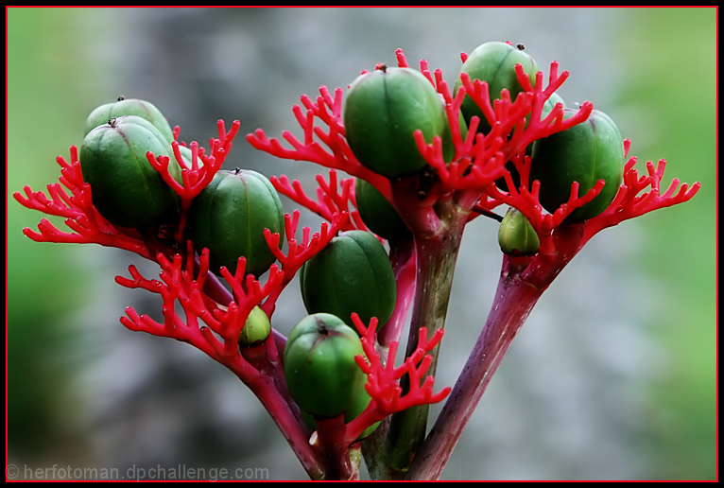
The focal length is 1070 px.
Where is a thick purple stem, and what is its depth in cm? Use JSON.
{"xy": [429, 320], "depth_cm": 14.2}
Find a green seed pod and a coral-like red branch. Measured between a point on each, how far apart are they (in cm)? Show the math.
Green seed pod: pixel (129, 173), depth: about 13.5 cm
Coral-like red branch: pixel (502, 131), depth: about 12.9 cm
Offset across the image: about 4.7 cm
Depth offset = 13.5 - 12.9 = 0.6 cm
Straight-line distance = sqrt(offset across the image^2 + depth offset^2) = sqrt(4.7^2 + 0.6^2) = 4.7 cm
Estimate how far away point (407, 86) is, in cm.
12.6
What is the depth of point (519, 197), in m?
0.135
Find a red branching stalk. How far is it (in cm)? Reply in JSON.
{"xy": [235, 319], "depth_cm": 13.5}
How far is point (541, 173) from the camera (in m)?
0.138
